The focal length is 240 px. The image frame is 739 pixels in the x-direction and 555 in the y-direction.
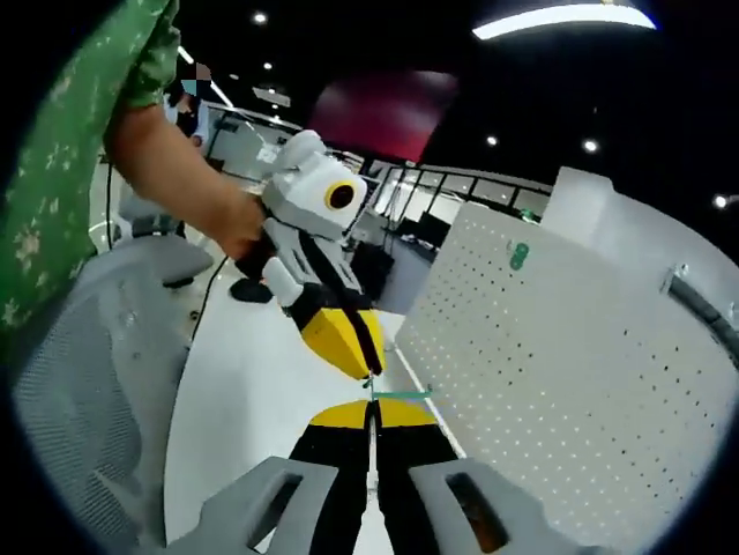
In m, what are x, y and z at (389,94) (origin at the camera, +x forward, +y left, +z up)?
(0.611, -0.053, 0.621)

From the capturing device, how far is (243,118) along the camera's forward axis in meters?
4.07

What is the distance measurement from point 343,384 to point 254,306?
25.3 cm

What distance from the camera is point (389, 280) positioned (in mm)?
2628

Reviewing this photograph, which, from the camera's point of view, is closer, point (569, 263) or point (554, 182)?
point (569, 263)

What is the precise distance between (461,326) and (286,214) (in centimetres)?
35.0

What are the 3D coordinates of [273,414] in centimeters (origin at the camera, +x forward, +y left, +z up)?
(27.8, 13.6, -17.4)

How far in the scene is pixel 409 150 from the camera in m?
0.59

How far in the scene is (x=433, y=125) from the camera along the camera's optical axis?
1.788ft

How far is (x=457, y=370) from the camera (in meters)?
0.39

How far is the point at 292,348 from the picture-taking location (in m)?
0.42

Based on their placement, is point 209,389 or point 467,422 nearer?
point 209,389

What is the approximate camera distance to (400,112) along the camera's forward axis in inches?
23.47

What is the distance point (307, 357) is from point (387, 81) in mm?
862

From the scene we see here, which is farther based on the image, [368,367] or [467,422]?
[467,422]

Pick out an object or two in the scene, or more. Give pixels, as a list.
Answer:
- thin green hook (398, 394)

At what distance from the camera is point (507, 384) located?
29.9 cm

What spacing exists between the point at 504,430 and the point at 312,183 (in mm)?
390
